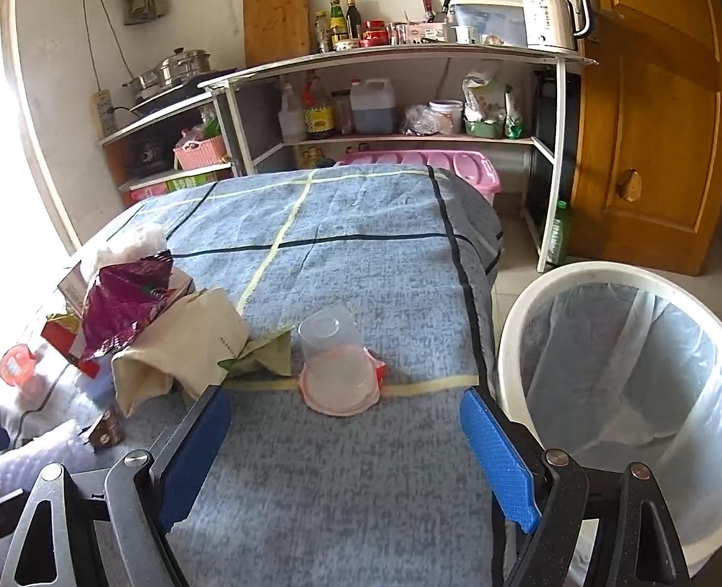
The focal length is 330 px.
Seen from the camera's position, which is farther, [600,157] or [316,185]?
[600,157]

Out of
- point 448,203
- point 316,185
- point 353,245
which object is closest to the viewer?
point 353,245

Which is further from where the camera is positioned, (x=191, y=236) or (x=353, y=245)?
(x=191, y=236)

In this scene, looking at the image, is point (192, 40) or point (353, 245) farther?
point (192, 40)

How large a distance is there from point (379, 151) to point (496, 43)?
62.7cm

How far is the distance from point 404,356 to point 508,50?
0.900 m

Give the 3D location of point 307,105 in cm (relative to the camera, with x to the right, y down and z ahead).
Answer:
(-19.7, -73.1, 111.6)

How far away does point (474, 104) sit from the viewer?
95.7cm

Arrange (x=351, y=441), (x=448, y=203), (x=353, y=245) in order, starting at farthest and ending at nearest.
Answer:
(x=448, y=203) → (x=353, y=245) → (x=351, y=441)

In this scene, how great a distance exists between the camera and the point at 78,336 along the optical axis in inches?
6.20

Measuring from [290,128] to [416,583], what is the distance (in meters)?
1.371

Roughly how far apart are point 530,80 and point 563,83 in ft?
1.391

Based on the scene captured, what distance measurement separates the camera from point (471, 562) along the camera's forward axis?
94mm

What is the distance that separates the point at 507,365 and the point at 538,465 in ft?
0.355

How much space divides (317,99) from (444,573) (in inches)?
52.85

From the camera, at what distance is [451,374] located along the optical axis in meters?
0.169

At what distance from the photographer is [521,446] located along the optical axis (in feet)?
0.245

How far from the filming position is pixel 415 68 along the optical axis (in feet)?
3.519

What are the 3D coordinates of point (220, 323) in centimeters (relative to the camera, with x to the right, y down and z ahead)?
(-7.7, 1.6, 16.9)

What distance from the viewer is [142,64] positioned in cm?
108.3

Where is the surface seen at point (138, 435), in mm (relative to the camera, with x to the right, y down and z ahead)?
(-134, 86, 153)

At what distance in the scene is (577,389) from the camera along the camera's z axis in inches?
10.23

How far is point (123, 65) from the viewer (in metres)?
0.989
